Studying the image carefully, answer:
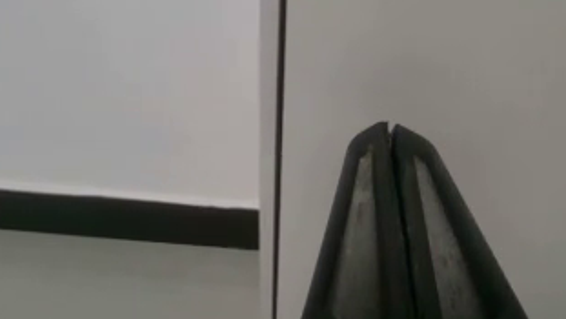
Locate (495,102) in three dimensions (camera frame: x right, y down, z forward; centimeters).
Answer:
(10.2, -2.7, 27.9)

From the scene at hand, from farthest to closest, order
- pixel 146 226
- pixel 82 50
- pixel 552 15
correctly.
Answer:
pixel 146 226
pixel 82 50
pixel 552 15

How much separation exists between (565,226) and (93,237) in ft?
1.854

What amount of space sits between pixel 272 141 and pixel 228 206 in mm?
404

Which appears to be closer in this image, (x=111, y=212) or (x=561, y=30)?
(x=561, y=30)

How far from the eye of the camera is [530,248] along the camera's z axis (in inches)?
13.43

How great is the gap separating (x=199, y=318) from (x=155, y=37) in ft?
0.985

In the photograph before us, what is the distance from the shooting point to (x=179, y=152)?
0.660 m

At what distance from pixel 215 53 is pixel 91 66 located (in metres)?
0.125

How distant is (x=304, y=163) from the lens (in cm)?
30.7

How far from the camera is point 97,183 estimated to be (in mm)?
700

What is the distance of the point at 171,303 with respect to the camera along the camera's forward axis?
2.221 feet

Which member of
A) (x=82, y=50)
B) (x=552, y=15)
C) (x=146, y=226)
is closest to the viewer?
(x=552, y=15)

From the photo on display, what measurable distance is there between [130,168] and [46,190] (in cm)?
10.8

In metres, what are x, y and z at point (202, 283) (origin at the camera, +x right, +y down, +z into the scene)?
(-0.089, 0.141, 0.694)

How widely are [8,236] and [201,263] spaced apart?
234mm

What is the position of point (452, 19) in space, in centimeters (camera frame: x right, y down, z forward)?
(7.3, -6.0, 25.2)

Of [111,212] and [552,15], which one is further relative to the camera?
[111,212]

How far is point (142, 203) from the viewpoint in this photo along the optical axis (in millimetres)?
701

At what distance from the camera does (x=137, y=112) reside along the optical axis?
2.076 ft

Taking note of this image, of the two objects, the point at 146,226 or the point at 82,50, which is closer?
the point at 82,50

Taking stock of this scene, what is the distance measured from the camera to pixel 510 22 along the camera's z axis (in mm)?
252

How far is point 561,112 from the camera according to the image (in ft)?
0.916
